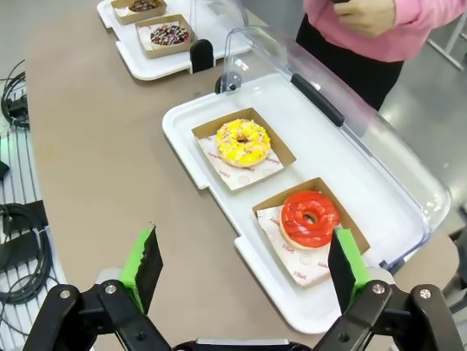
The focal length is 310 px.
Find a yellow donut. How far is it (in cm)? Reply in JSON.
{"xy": [242, 142], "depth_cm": 56.0}
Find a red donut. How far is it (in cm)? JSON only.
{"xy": [310, 218], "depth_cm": 46.6}
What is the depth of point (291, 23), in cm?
247.8
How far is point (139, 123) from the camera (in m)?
0.587
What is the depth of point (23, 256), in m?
0.521
